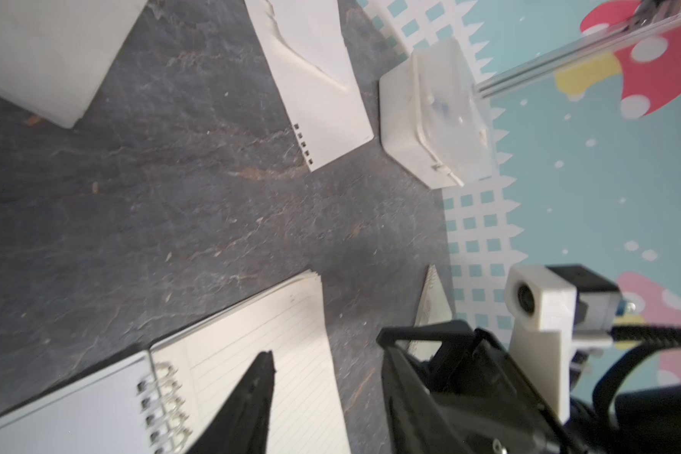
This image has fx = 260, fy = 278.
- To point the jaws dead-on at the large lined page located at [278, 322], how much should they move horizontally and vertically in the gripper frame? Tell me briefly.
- The gripper should go 0.041m to the left and 0.091m down.
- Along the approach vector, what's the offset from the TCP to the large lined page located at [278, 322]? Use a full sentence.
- The approach-axis offset between the TCP and the large lined page located at [278, 322] is 0.105m.
